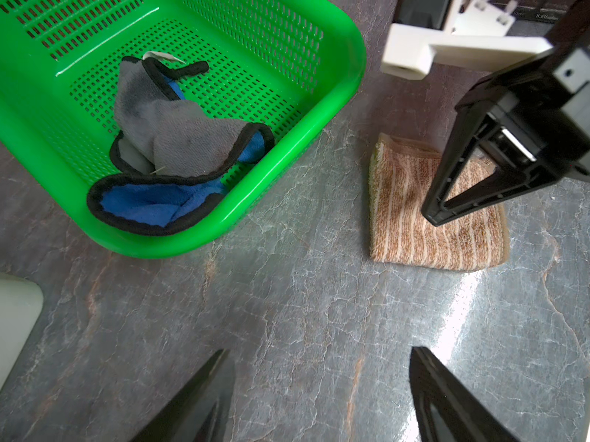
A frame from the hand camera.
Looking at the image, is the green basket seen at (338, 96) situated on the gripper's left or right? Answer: Right, as far as I can tell.
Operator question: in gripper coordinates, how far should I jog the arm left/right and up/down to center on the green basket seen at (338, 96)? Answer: Move 1.3 centimetres to the right and 8.0 centimetres up.
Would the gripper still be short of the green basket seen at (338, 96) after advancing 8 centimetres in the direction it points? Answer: yes
